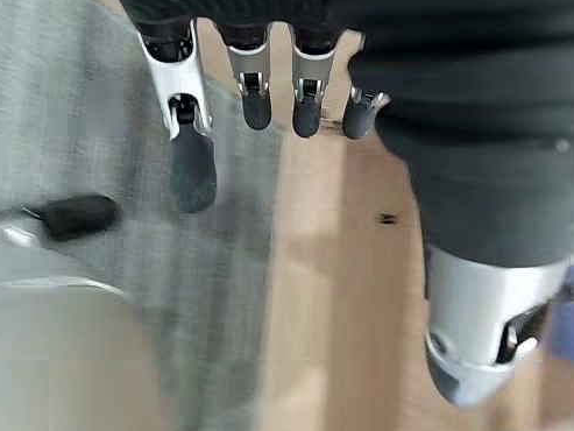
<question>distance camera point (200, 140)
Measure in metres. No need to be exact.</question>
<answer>Around 0.12 metres.</answer>
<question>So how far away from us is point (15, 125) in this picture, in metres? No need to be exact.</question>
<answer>Around 0.53 metres.</answer>
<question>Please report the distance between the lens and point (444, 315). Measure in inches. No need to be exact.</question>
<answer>Around 3 inches.</answer>
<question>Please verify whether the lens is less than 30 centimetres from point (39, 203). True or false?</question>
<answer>False.</answer>
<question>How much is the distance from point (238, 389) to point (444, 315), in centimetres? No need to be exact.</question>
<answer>Around 75 centimetres.</answer>
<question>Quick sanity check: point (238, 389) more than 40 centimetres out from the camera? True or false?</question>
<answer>True.</answer>
